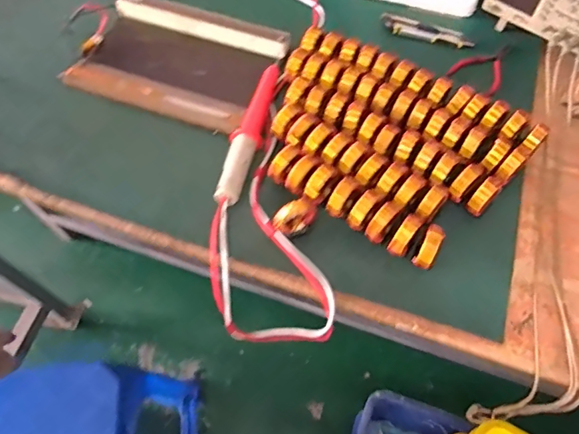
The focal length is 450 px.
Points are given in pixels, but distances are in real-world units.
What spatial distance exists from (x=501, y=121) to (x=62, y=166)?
0.607m

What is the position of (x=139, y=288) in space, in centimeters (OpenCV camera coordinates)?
(-41.8, 20.5, 128.0)

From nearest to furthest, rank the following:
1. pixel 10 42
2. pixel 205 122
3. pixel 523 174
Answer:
pixel 523 174 < pixel 205 122 < pixel 10 42

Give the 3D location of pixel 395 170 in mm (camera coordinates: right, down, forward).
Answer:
(138, -59, 580)

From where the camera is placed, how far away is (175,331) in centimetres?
121.6

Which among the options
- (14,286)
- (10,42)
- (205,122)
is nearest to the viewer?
(205,122)

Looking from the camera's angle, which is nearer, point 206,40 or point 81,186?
point 81,186

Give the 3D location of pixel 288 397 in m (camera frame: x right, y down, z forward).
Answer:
(0.000, 0.462, 1.126)

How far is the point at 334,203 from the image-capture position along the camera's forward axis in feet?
1.869

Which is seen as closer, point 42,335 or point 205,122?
point 205,122

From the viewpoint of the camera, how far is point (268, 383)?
3.754 ft

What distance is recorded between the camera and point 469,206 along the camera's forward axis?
22.79 inches

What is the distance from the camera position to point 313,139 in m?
0.614

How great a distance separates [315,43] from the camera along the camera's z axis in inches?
27.39

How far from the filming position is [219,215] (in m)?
0.585

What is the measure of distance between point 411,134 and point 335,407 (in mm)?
786

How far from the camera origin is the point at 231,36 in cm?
73.3

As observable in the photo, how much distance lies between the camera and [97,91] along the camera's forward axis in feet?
2.297

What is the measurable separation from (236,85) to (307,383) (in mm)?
772

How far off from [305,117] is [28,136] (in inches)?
15.82

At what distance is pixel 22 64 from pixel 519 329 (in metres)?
0.825

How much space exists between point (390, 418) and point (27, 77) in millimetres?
986

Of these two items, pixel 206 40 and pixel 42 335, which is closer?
pixel 206 40
